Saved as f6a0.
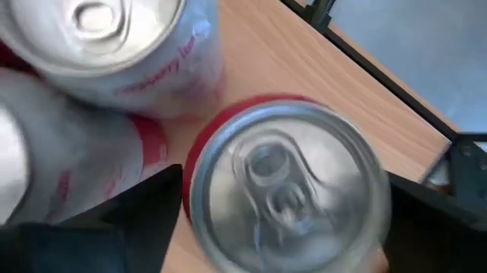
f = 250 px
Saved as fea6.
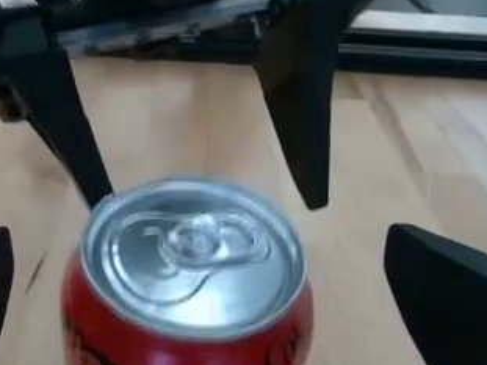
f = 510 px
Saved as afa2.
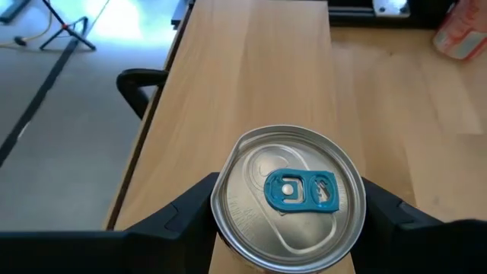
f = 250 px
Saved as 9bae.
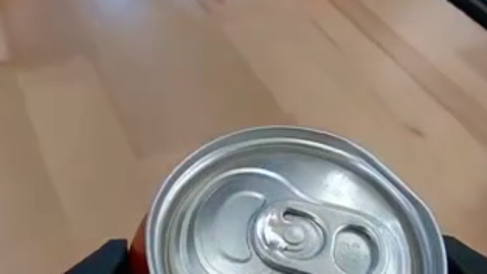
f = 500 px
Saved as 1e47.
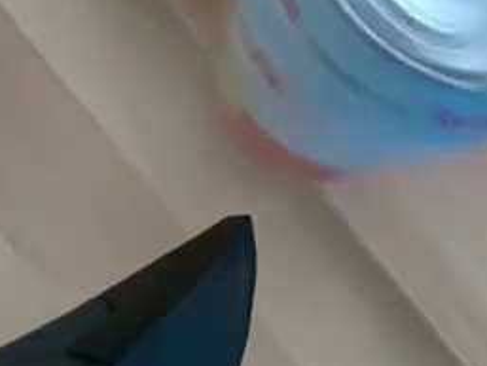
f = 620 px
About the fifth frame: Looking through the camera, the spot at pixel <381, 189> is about 9 inches away.
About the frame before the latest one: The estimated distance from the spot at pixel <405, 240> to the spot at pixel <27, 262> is 7 inches.
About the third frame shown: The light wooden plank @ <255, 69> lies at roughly 11 inches from the camera.
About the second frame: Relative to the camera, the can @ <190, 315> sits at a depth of 4 inches.
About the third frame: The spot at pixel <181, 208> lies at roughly 3 inches from the camera.
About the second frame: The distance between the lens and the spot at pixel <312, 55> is 7 inches.
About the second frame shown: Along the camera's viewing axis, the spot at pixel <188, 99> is 17 inches out.
